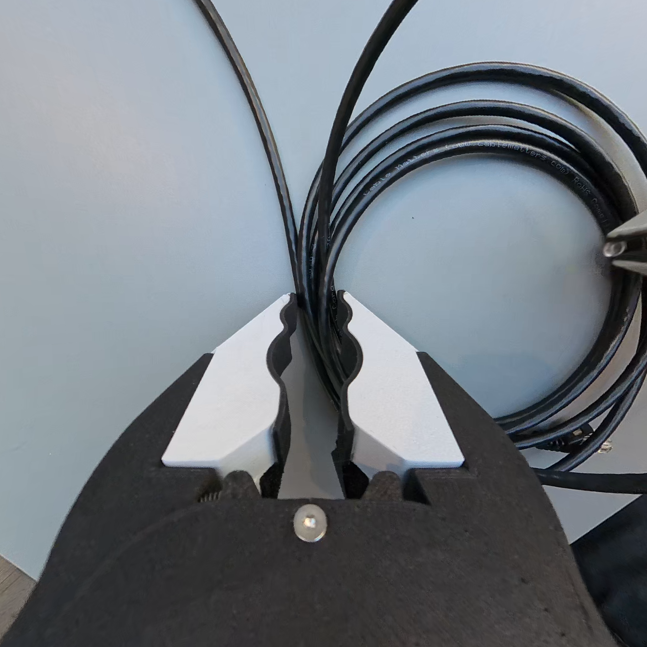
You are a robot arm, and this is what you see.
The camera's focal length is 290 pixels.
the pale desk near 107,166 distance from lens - 14.0 centimeters
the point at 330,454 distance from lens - 17.4 centimeters
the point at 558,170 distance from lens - 14.5 centimeters
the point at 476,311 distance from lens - 16.0 centimeters
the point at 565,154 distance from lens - 14.2 centimeters
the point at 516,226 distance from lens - 15.2 centimeters
